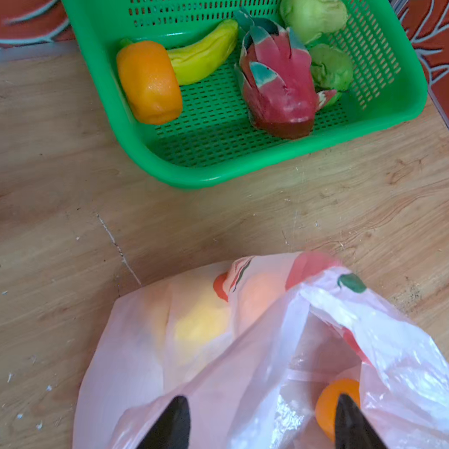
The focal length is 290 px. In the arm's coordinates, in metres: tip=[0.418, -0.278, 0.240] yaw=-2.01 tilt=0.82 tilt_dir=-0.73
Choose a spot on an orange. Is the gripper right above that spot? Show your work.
Orange: at (147, 75)
Spot straight below the gripper: (194, 366)
Offset right in the picture: about -0.067 m
Offset up in the picture: about 0.250 m
Picture right, in the arm's axes = (cos(yaw), sin(yaw)) = (cos(-2.01), sin(-2.01)) = (-0.425, -0.905)
Picture up, in the arm's axes = (-sin(yaw), cos(yaw)) = (0.905, -0.425)
Move = offset right * picture right + offset up * picture up = -0.067 * (-0.425, -0.905) + 0.250 * (0.905, -0.425) = (0.255, -0.046) m
Goal = tip + move = (0.418, -0.278) + (0.255, -0.046) = (0.673, -0.324) m
Length of the move = sqrt(0.255^2 + (-0.046)^2) = 0.259 m
Lined up (within 0.02 m)? 0.259 >= 0.02, so no
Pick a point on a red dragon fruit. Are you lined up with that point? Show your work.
Red dragon fruit: at (283, 100)
Spot straight below the gripper: (194, 366)
Offset right in the picture: about 0.076 m
Offset up in the picture: about 0.264 m
Picture right, in the arm's axes = (cos(yaw), sin(yaw)) = (cos(-2.01), sin(-2.01)) = (-0.425, -0.905)
Picture up, in the arm's axes = (-sin(yaw), cos(yaw)) = (0.905, -0.425)
Move = offset right * picture right + offset up * picture up = 0.076 * (-0.425, -0.905) + 0.264 * (0.905, -0.425) = (0.207, -0.181) m
Goal = tip + move = (0.418, -0.278) + (0.207, -0.181) = (0.625, -0.459) m
Length of the move = sqrt(0.207^2 + (-0.181)^2) = 0.275 m
Lined up (within 0.02 m)? 0.275 >= 0.02, so no
